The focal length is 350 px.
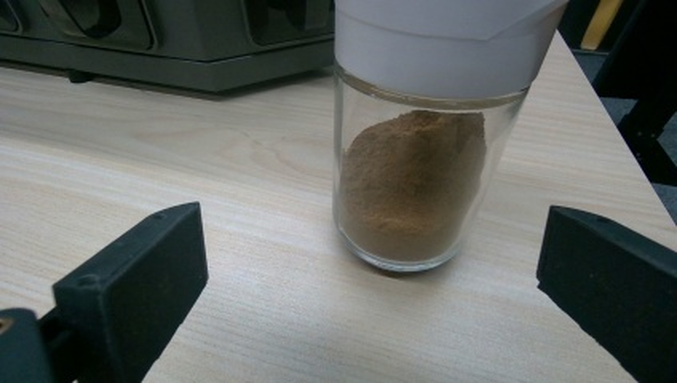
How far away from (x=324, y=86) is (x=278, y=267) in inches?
6.62

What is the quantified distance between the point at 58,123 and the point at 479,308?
0.26 meters

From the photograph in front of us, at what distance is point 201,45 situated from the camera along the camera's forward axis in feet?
0.68

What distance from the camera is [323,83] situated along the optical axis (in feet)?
0.89

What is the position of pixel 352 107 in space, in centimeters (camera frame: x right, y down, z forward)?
(0.4, -2.5, 10.5)

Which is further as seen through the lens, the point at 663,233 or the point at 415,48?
the point at 663,233

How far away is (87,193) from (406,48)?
0.17 m

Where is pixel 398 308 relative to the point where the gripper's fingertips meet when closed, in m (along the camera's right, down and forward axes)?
(0.013, 0.037, 0.016)

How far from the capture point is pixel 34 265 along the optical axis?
138mm

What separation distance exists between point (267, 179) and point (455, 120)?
0.365ft

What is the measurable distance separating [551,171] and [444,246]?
0.11 metres

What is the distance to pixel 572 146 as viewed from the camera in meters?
0.21

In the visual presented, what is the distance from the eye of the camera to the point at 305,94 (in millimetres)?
256

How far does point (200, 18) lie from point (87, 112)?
10.3cm

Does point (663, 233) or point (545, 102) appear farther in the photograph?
point (545, 102)

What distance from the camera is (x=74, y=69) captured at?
256mm

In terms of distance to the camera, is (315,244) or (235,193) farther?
(235,193)

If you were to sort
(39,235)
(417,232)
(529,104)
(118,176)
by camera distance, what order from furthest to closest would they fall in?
(529,104) → (118,176) → (39,235) → (417,232)

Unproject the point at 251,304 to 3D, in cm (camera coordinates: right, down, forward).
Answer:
(-3.2, 4.2, 12.7)

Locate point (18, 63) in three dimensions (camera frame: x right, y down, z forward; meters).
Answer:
(-0.263, -0.106, 0.284)

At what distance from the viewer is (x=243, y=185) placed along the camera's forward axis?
0.18 meters

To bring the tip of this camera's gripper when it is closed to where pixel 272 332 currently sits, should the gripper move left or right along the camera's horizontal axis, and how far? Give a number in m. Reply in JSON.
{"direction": "left", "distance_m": 0.032}

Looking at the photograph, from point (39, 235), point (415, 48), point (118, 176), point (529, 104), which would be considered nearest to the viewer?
point (415, 48)

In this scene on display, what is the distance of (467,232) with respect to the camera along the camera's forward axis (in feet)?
0.44

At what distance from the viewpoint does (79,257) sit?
14.1cm

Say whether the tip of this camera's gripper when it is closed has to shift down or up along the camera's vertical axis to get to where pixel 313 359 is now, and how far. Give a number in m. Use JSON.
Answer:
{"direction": "down", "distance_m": 0.049}

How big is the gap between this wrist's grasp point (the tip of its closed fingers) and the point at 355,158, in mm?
18
